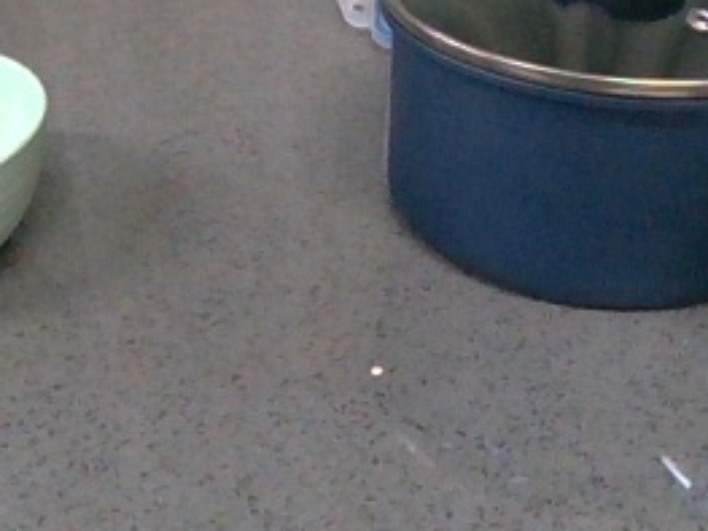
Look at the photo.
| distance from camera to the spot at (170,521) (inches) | 11.6 |
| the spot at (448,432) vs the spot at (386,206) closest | spot at (448,432) |
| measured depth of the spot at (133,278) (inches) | 15.3 |
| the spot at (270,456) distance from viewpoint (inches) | 12.4 |
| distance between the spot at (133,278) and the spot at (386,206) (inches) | 4.2 |
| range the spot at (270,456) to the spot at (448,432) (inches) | 2.1 |
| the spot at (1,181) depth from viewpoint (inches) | 13.8 |
